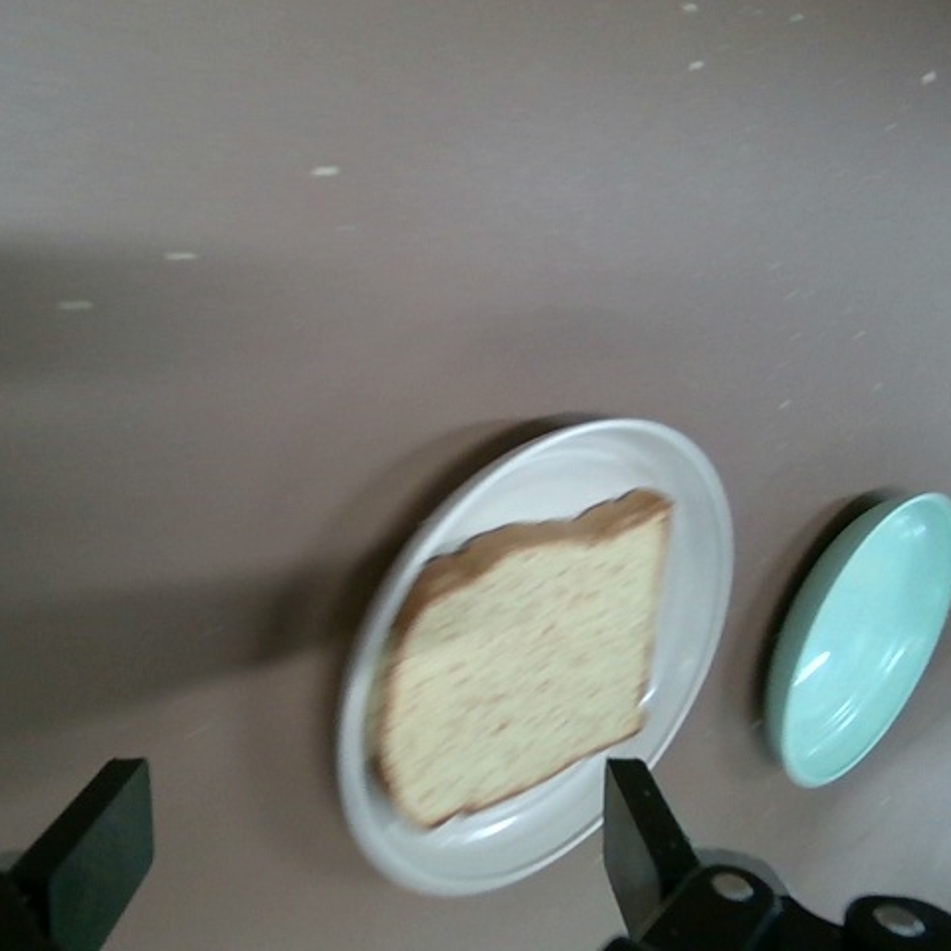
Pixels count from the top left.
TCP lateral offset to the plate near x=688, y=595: right: 13.0 centimetres
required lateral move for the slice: right
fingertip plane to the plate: 19.1 centimetres
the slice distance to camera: 29.9 centimetres
